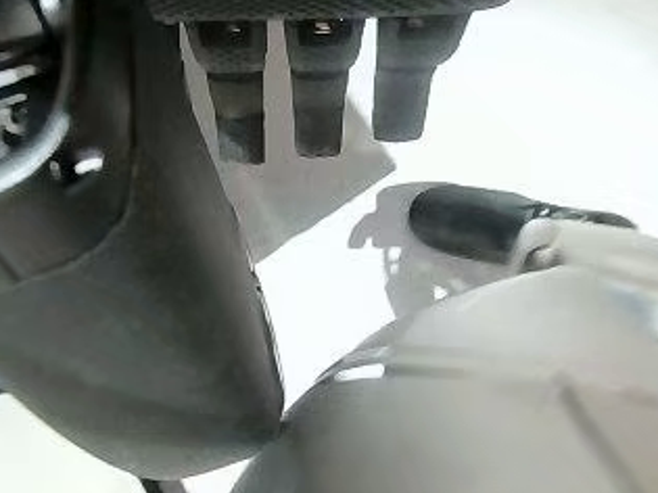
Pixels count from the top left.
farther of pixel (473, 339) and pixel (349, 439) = pixel (473, 339)
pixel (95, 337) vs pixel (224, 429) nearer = pixel (95, 337)
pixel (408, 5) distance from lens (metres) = 0.080
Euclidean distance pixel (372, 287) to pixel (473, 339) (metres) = 0.515
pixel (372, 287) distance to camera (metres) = 0.634
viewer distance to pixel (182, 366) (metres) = 0.077
